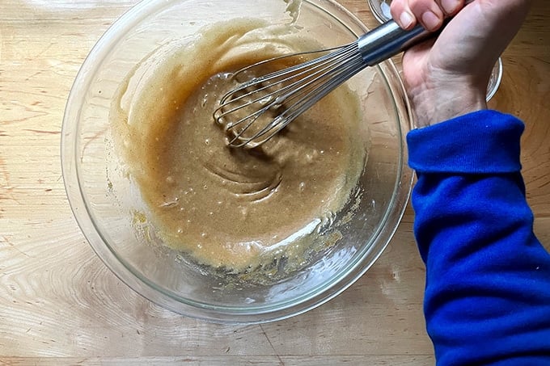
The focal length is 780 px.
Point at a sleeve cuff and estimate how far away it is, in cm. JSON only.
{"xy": [467, 145], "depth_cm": 57.1}
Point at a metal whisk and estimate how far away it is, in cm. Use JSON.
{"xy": [302, 83], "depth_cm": 64.2}
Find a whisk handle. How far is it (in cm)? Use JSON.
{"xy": [388, 41], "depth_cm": 57.1}
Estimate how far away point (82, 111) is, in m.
0.629
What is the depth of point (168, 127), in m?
0.679
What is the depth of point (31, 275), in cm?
65.6
